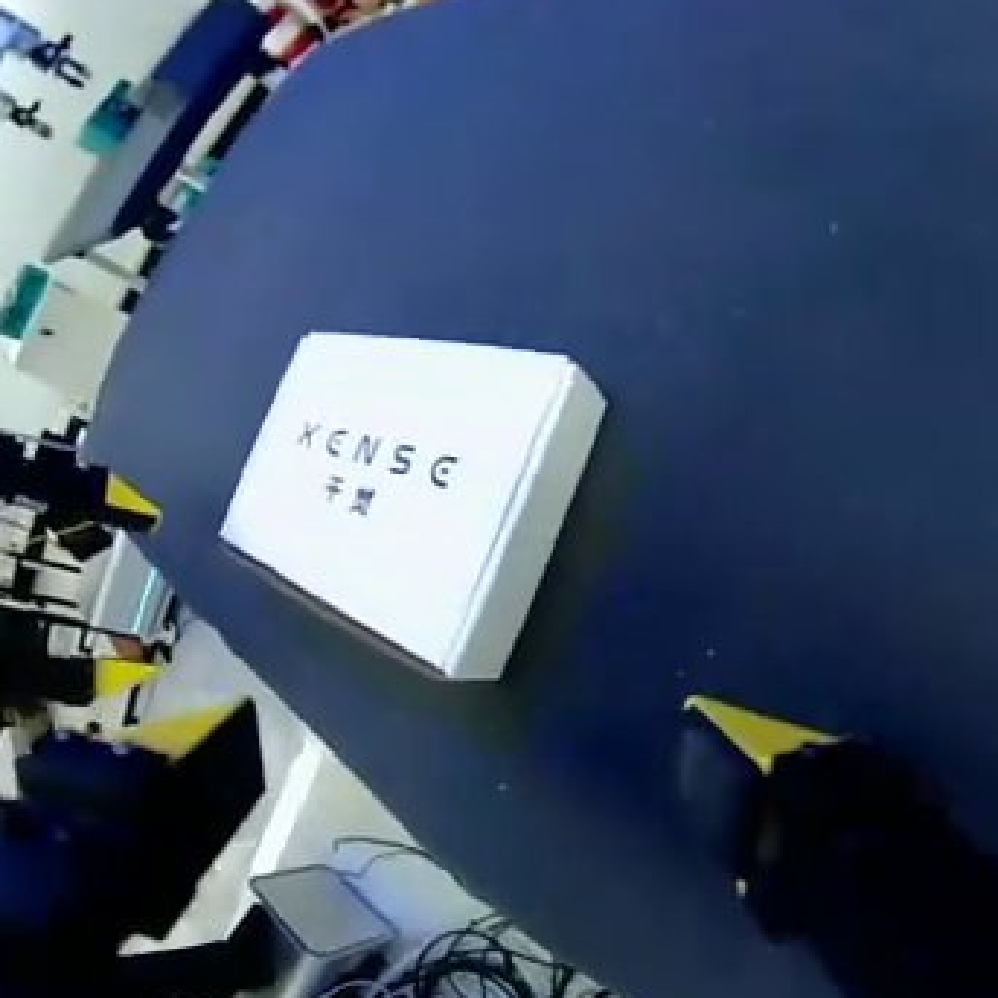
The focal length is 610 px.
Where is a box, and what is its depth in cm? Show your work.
Location: (414, 490)
Endpoints: (353, 620), (466, 345)
Apparent size = √((466 − 353)² + (620 − 345)²) = 297 px
Actual size ≈ 14.6 cm
Depth = focal length × actual size ÷ apparent size = 610 × 14.6 ÷ 297 = 30.0 cm
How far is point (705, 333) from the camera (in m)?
0.267
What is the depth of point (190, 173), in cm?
215.9
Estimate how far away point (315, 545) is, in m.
0.315
